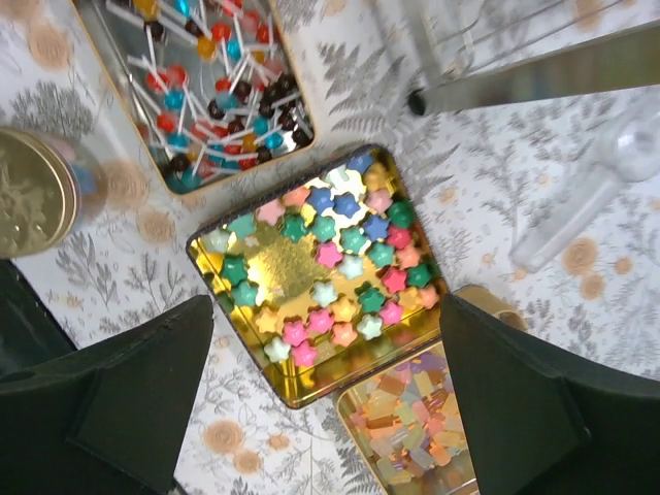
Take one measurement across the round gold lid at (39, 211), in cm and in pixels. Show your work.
Real size: about 7.1 cm
Endpoints: (39, 140), (39, 251)
Size in the image = 251 - 140 = 111 px
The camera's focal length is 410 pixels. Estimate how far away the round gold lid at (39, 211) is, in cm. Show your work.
Distance from the camera = focal length * real size / size in the image = 410 * 7.1 / 111 = 26.2 cm
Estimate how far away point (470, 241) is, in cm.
38.7
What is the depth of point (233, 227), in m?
0.330
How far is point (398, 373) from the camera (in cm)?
40.4
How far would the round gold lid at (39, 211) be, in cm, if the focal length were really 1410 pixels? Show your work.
Distance from the camera = focal length * real size / size in the image = 1410 * 7.1 / 111 = 90.2 cm
